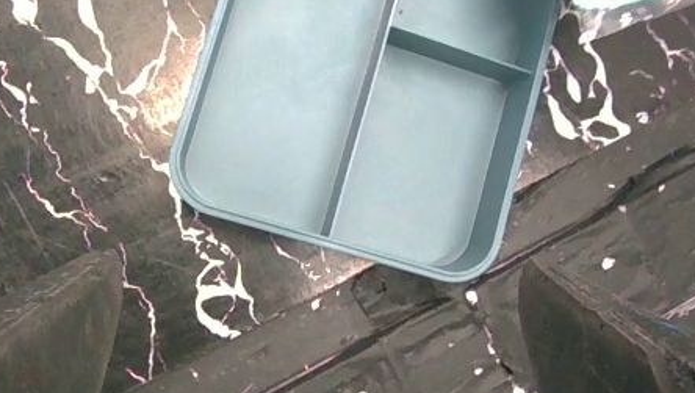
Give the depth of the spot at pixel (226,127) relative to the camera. 32.3cm
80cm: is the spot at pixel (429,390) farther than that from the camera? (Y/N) N
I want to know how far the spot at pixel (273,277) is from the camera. 32.5cm
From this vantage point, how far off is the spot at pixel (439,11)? 34.7cm
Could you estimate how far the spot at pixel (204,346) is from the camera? 31.8cm
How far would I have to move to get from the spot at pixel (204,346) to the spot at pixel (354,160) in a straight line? 11.5cm
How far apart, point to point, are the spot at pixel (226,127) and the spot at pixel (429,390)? 16.5cm
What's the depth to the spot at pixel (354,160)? 33.6cm
